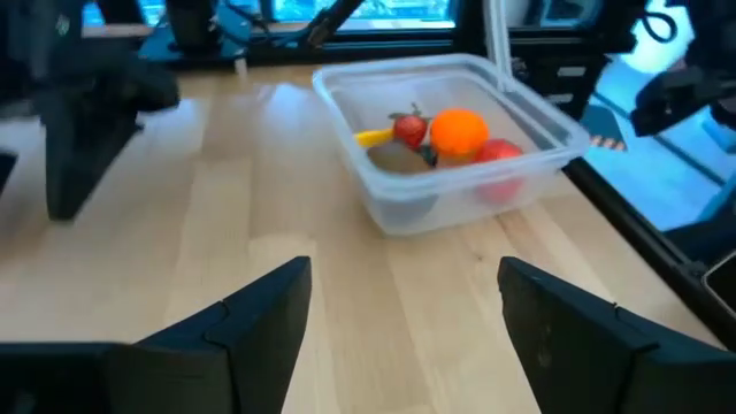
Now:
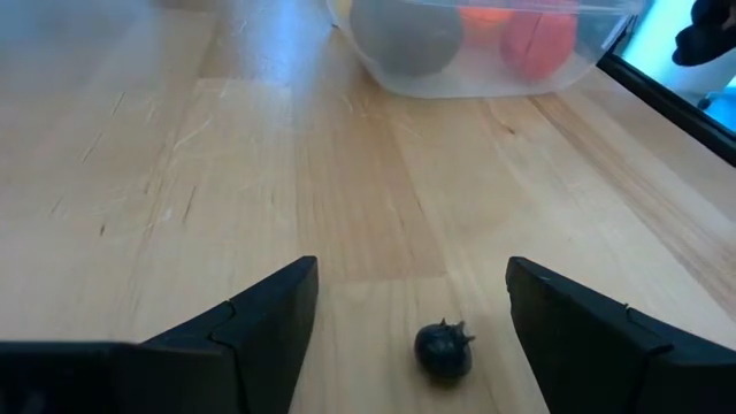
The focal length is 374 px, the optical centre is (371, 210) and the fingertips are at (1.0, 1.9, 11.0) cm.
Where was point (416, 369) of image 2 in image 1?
out of view
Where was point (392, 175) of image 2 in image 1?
[392, 315]
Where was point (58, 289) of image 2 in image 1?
out of view
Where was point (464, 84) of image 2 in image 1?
[443, 218]
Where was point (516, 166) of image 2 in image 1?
[482, 294]
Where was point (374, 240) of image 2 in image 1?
[383, 380]
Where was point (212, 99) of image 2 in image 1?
[263, 258]
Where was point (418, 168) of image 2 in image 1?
[409, 305]
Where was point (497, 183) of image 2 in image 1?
[467, 314]
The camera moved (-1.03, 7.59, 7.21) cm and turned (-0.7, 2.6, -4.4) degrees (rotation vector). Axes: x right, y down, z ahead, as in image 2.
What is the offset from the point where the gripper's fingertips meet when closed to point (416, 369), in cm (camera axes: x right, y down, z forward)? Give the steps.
Same point in image 1: out of view, so can't triangulate
Depth ~ 9.4 cm
Right of the camera = (x - centre x) * depth / focal length = (416 - 371) * 9.4 / 374 = 1.1 cm
Down from the camera = (y - centre y) * depth / focal length = (369 - 210) * 9.4 / 374 = 4.0 cm
From the fingertips = (right, down, depth) - fingertips = (1.1, 4.0, 9.4) - (1.0, 1.9, 11.0) = (0.1, 2.1, -1.6) cm
Between the fingers? maybe
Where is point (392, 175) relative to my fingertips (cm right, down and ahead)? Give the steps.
Same point in image 1: (392, 315)
Lens distortion: small
Corrected for the turn = (392, 315) rotated by (0.7, -2.6, 4.4) degrees = (367, 311)
Shift in y = 311 - 175 = 136 px
Pixels from centre = 311 - 210 = 101 px
Depth = (focal length * move down - pixels from centre * move ahead) / shift = (374 * 7.59 - 101 * 7.21) / 136 = (2838.66 - 728.21) / 136 = 2110.45 / 136 = 15.5 cm
Right of the camera = (x - centre x) * depth / focal length = (392 - 371) * 15.5 / 374 = 0.9 cm
Down from the camera = (y - centre y) * depth / focal length = (175 - 210) * 15.5 / 374 = -1.5 cm
From the fingertips = (right, down, depth) - fingertips = (0.9, -1.5, 15.5) - (1.0, 1.9, 11.0) = (-0.1, -3.4, 4.5) cm
Between the fingers? no
